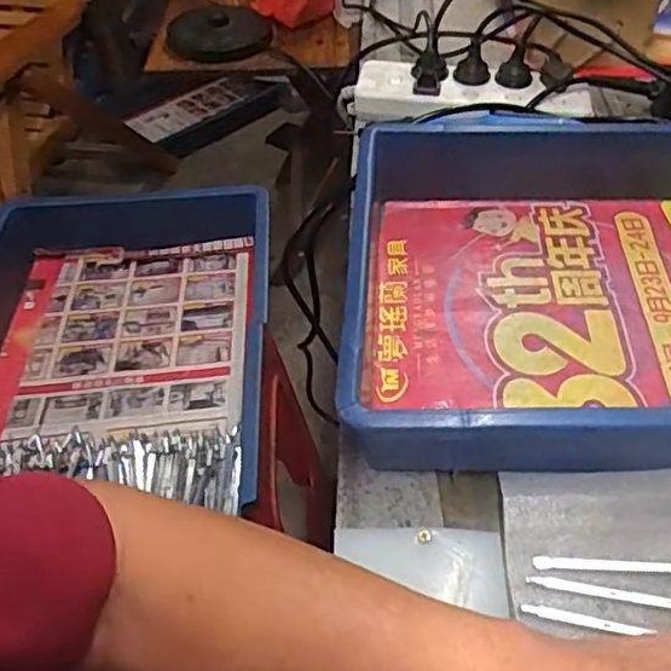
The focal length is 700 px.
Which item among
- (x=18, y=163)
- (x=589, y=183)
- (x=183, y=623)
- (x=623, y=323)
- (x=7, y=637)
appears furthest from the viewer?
(x=18, y=163)

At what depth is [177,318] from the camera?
2.403 feet

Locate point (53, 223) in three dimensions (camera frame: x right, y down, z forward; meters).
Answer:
(-0.295, -0.120, 0.759)

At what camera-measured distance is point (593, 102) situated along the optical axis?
632 millimetres

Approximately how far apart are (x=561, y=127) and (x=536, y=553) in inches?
12.94

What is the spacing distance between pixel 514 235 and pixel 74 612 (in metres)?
0.406

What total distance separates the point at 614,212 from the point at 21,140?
99.6 centimetres

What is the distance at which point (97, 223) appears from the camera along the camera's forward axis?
2.510 feet

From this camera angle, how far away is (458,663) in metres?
0.291

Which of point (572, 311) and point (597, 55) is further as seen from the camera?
point (597, 55)

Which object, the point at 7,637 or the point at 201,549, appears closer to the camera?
the point at 7,637

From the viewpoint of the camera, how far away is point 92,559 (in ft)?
0.919

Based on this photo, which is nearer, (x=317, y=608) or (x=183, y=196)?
(x=317, y=608)

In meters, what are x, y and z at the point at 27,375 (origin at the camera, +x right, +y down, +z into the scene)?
(-0.290, 0.037, 0.690)

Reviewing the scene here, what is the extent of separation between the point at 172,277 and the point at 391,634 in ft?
1.803

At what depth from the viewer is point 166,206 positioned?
2.476 feet

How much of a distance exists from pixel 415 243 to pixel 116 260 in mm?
392

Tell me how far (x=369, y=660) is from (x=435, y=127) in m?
0.391

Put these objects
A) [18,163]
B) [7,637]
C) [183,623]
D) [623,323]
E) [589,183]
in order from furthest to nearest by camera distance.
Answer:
[18,163] → [589,183] → [623,323] → [183,623] → [7,637]

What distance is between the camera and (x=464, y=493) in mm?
412

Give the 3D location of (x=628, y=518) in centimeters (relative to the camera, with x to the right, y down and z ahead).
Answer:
(16.6, 10.3, 38.5)

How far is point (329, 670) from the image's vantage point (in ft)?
0.975

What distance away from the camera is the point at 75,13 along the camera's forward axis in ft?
3.742
